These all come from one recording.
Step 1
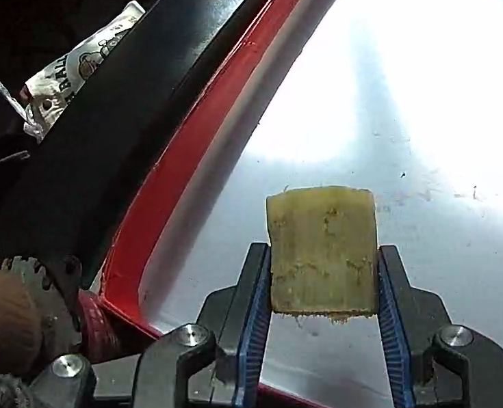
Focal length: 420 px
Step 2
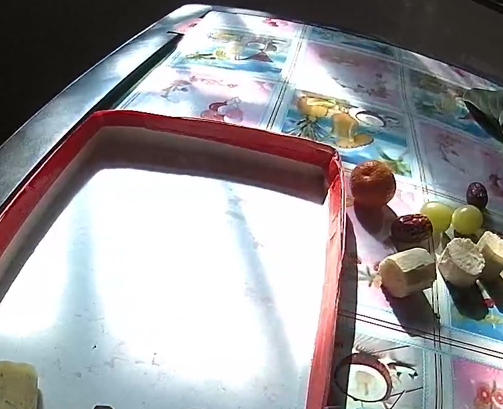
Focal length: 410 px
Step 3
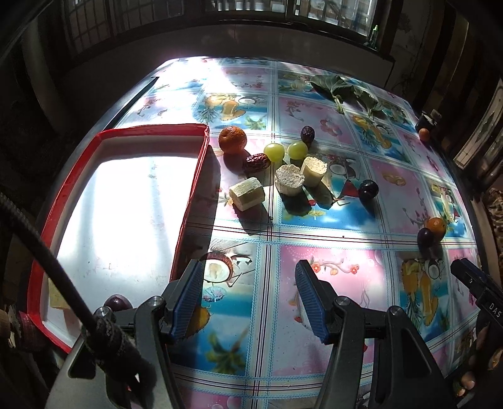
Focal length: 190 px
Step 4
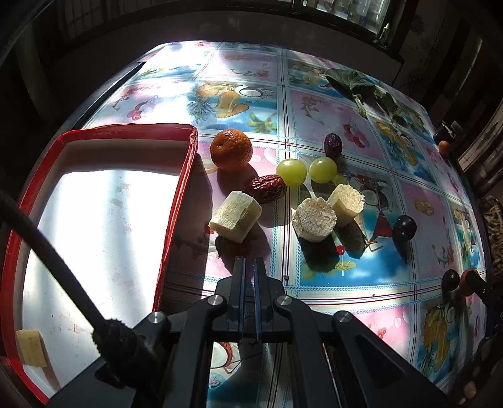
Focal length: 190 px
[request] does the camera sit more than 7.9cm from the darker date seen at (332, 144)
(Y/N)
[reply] Y
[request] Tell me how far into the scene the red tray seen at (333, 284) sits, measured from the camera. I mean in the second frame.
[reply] 21.4cm
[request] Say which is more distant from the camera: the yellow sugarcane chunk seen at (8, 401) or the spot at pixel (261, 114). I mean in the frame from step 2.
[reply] the spot at pixel (261, 114)
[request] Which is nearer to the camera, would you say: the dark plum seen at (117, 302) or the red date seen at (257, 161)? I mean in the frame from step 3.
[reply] the dark plum
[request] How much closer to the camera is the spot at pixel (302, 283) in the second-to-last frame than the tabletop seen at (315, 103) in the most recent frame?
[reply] 14.3cm
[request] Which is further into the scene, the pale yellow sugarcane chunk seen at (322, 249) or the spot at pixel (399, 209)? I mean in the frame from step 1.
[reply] the spot at pixel (399, 209)
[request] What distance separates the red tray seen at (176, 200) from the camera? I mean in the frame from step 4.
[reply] 11.9cm
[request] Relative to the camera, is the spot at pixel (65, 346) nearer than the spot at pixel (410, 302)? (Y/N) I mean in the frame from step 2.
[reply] Y
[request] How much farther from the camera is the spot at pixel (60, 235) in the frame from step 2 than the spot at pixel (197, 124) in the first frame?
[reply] 7.7cm
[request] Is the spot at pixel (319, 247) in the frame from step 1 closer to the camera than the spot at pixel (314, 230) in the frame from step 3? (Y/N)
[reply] Y
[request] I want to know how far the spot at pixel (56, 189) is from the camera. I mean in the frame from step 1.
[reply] 20.8cm
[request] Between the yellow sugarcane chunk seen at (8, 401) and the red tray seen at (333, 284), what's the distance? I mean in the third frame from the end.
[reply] 17.3cm
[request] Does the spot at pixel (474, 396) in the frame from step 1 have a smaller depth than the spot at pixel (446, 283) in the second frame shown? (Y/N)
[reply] Y
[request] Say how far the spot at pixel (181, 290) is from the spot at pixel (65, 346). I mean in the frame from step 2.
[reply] 7.4cm
